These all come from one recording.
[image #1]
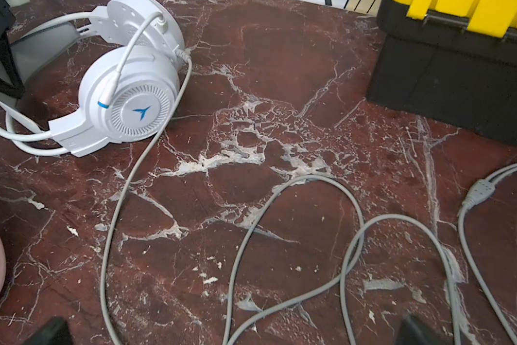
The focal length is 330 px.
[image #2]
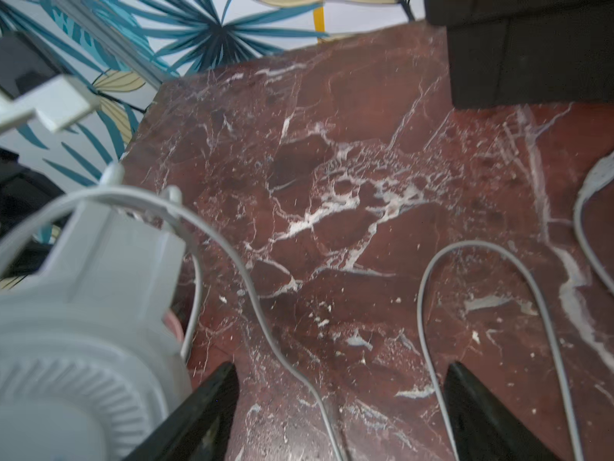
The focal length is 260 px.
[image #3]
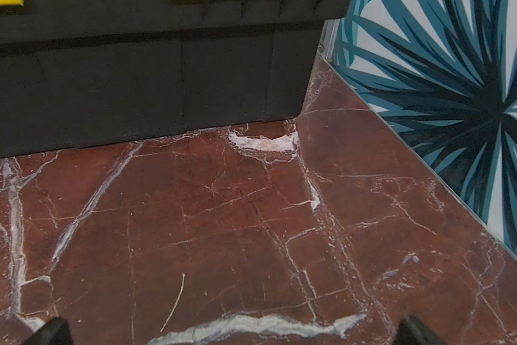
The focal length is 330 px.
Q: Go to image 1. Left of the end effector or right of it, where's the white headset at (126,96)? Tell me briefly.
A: The white headset at (126,96) lies to the gripper's left.
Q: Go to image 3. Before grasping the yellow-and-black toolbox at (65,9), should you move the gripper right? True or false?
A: False
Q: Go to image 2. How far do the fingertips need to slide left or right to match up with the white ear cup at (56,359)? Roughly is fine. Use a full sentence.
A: The side-to-side move that centers the gripper on the white ear cup at (56,359) is 87 mm left.
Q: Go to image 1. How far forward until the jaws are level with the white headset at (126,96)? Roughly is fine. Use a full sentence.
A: Along the gripper's pointing direction, the white headset at (126,96) lies ahead of the fingertips by 231 mm.
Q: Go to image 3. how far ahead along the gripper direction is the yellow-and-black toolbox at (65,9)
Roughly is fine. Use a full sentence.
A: The fingertips would draw even with the yellow-and-black toolbox at (65,9) after a forward move of 147 mm.
